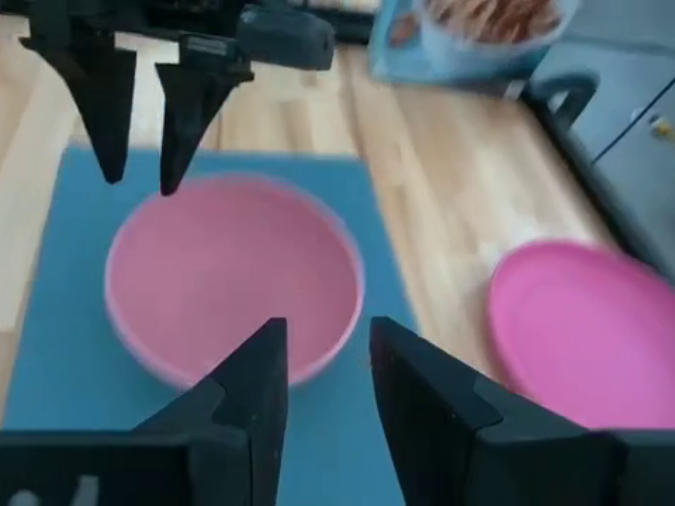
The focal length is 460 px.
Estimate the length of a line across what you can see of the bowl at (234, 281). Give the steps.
Actual size ≈ 15.1 cm
Edge pixels: (104, 285), (361, 276)
Size in the image = √((361 - 104)² + (285 - 276)²) = 257 px
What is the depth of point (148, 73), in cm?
49.2
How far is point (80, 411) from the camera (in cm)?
27.4
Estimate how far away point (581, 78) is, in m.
0.567
